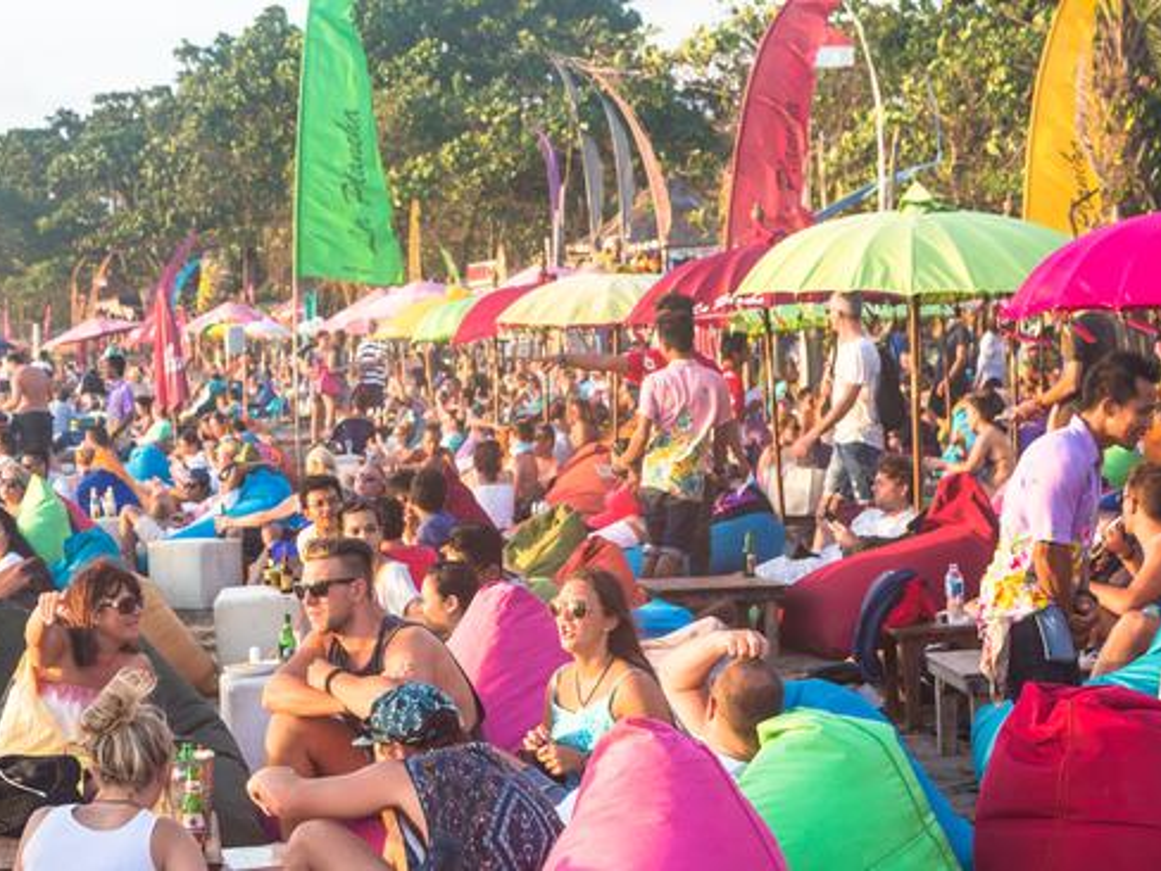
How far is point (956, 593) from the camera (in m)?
9.42
